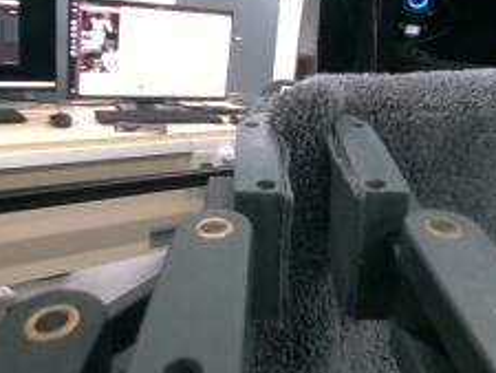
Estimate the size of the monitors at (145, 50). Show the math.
Physical span ≈ 60.0 cm
Edges: (71, 47), (230, 54)
Apparent span = sqrt((230 - 71)^2 + (54 - 47)^2) = 159 px
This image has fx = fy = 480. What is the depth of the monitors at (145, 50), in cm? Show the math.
Distance from the camera = focal length * physical span / apparent span = 480 * 60.0 / 159 = 181.1 cm
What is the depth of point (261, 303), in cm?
8.0
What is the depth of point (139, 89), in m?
1.807
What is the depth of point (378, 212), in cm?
7.7
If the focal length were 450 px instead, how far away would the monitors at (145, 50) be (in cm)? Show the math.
Distance from the camera = focal length * physical span / apparent span = 450 * 60.0 / 159 = 169.8 cm
